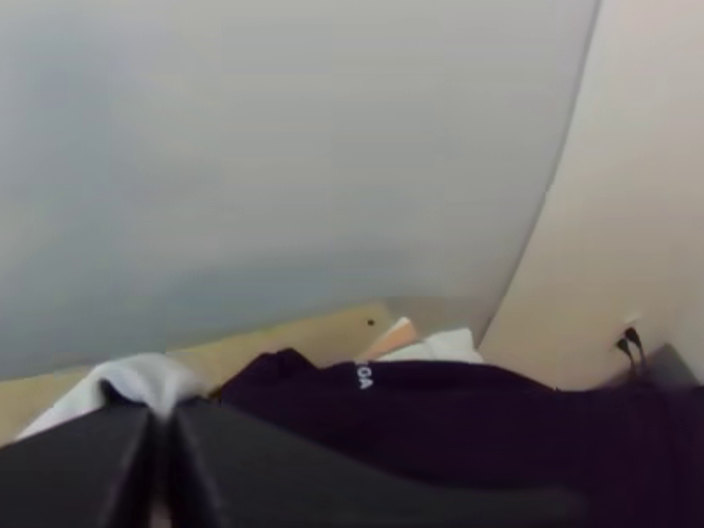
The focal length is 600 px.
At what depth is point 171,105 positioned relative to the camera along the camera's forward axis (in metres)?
0.395

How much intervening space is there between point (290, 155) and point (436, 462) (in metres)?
0.301

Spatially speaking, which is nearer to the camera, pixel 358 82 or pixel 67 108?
pixel 67 108

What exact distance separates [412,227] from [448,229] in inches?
2.24

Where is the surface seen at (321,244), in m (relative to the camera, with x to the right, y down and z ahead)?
(-0.029, -0.018, 0.565)

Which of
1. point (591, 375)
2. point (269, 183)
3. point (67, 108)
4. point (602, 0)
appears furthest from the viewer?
point (591, 375)

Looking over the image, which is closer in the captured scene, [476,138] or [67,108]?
[67,108]

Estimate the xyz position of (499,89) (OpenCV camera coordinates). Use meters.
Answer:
(0.149, -0.162, 0.552)

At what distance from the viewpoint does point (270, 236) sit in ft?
1.720

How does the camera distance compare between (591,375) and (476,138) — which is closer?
(476,138)

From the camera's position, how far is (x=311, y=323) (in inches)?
20.35

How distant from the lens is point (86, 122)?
1.211ft

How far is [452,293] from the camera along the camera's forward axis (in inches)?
29.12

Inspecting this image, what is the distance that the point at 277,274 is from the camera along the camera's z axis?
22.05 inches

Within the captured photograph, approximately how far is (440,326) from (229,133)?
43.9cm

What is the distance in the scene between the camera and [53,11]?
0.307 meters

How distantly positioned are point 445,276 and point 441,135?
206mm

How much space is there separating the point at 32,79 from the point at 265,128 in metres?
0.181

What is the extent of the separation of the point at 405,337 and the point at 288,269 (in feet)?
0.688

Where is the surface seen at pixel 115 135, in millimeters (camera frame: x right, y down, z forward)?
(-162, -91, 387)

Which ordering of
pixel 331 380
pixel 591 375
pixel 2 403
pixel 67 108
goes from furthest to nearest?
pixel 591 375, pixel 2 403, pixel 67 108, pixel 331 380

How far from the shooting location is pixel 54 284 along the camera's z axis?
0.440 m

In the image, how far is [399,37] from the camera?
455mm
